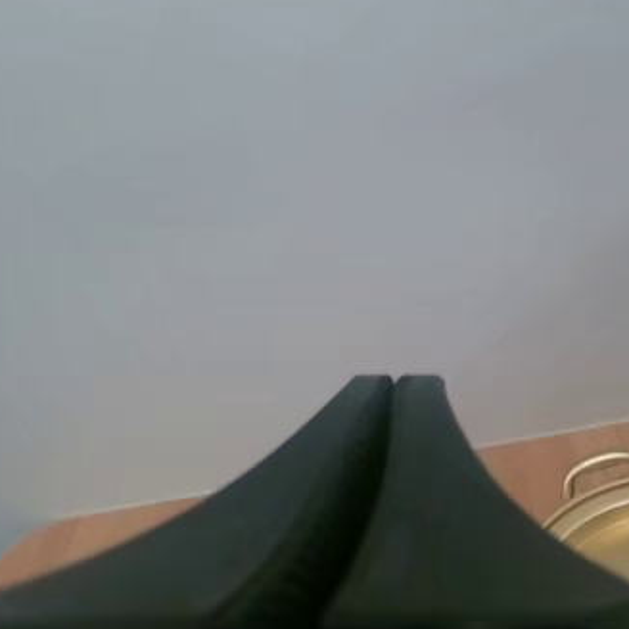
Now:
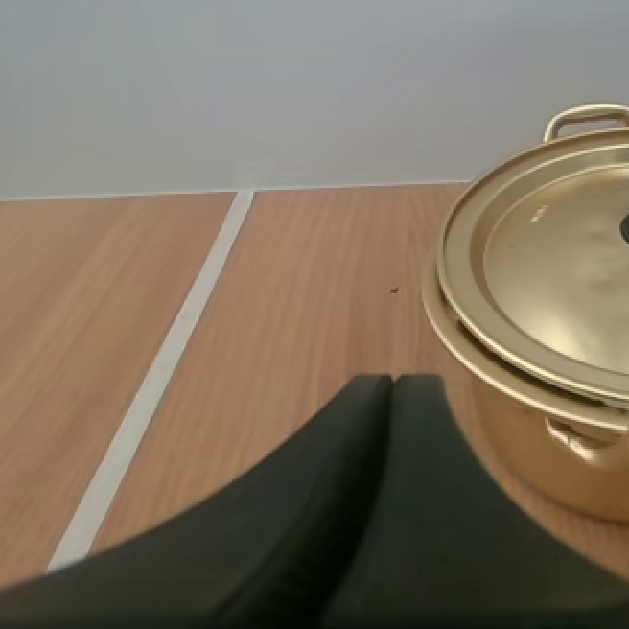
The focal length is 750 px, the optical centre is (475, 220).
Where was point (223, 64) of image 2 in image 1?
[261, 392]
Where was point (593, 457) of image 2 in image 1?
out of view
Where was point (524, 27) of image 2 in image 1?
[527, 329]
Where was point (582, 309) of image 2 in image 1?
out of view
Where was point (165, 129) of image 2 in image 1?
[216, 443]
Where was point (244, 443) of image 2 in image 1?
out of view
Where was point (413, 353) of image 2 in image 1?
out of view
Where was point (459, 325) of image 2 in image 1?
out of view
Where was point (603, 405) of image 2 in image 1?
out of view
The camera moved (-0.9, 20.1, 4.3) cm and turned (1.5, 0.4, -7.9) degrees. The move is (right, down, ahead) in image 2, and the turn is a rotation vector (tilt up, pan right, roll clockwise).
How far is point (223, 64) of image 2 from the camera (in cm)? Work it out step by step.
In image 1: (261, 392)
Lens distortion: small
With the camera's turn undone = (261, 392) rotated by (-1.5, -0.4, 7.9) degrees = (231, 381)
Shift in y = 381 − 64 = 317 px
Pixels from centre = 381 − 220 = 161 px
Depth = (focal length × move down − pixels from centre × move ahead) / shift = (750 × 20.1 − 161 × 4.3) / 317 = (15075 − 692.3) / 317 = 14382.7 / 317 = 45.4 cm
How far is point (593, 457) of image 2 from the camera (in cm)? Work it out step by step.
In image 1: out of view, so can't triangulate
Estimated depth ≈ 22.0 cm
